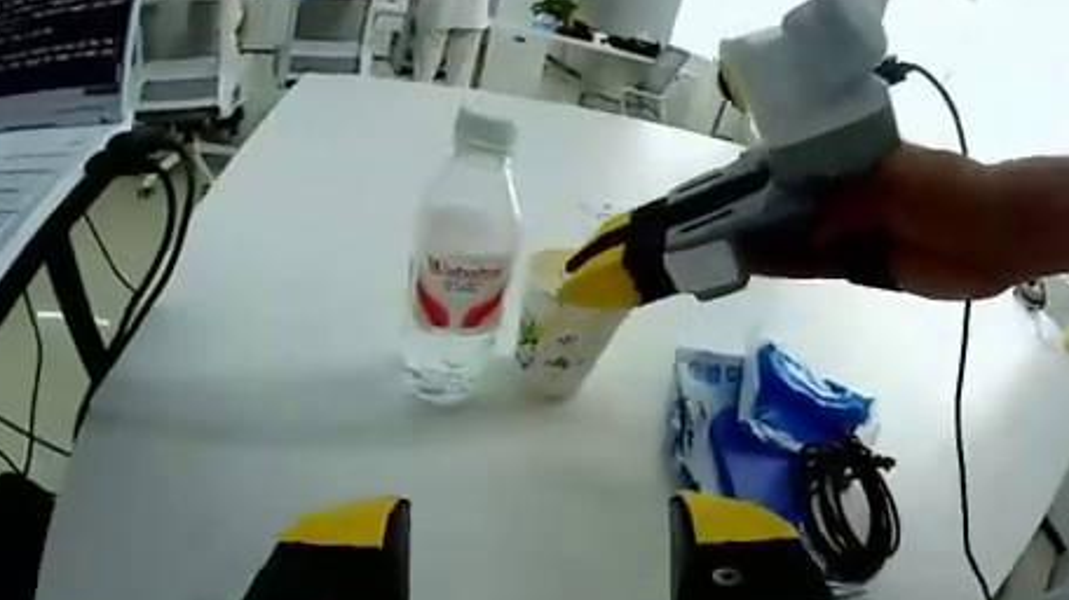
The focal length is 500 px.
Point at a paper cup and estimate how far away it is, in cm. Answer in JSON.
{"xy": [559, 345], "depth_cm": 29.6}
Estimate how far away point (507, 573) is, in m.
0.216
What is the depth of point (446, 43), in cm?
256.8
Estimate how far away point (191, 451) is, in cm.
21.5
